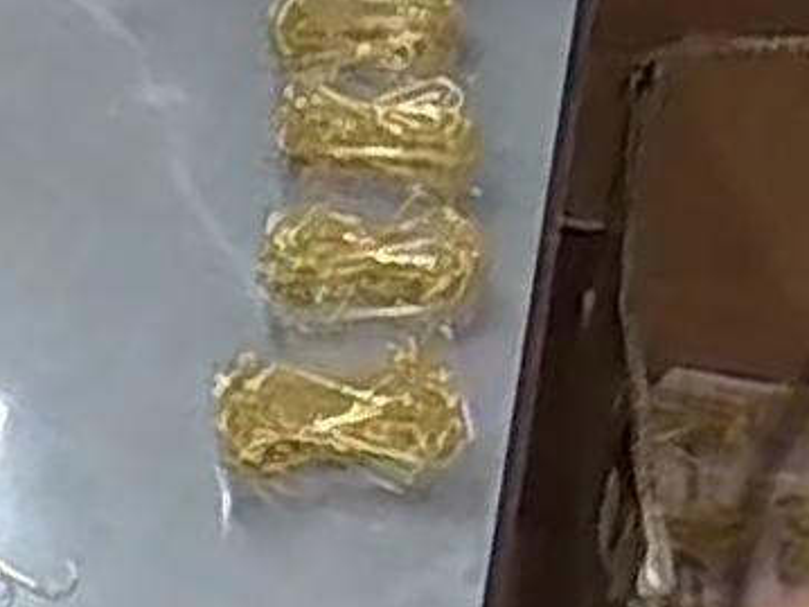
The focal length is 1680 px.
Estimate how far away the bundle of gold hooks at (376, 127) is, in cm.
60.5
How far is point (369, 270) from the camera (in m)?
0.549
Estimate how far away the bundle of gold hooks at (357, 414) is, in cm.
50.7
